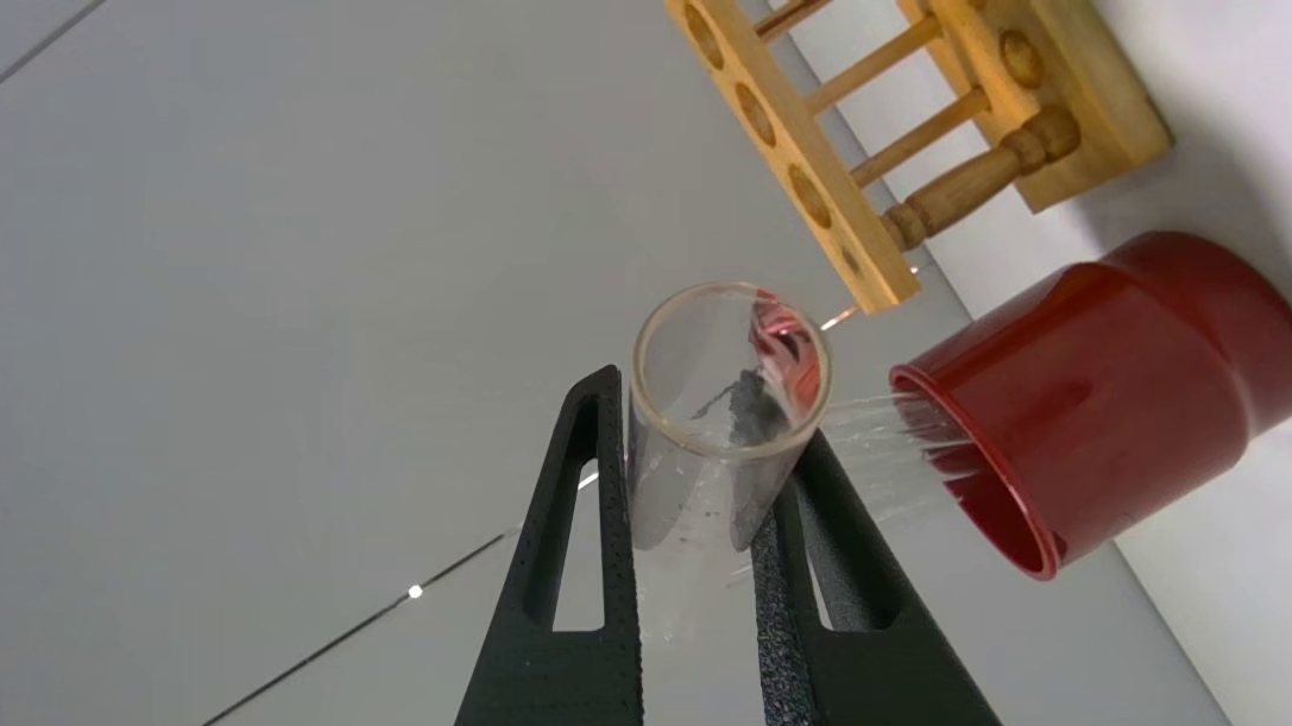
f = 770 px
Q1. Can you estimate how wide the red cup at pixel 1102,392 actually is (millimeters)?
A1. roughly 75 mm

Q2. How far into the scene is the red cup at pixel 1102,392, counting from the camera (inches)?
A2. roughly 8.4 in

